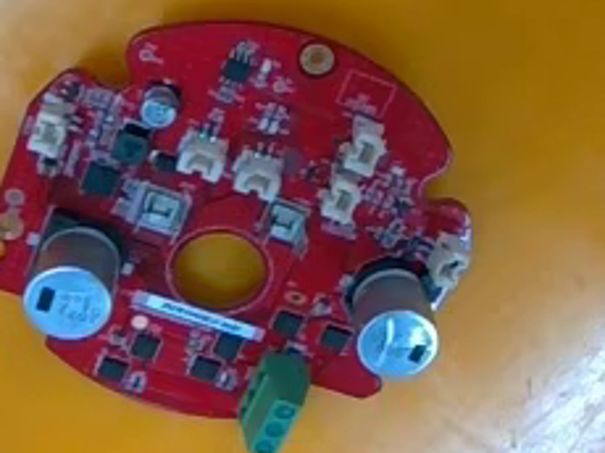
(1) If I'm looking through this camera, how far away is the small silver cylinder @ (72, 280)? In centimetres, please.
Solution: Around 19 cm.
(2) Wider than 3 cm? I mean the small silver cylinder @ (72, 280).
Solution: No.
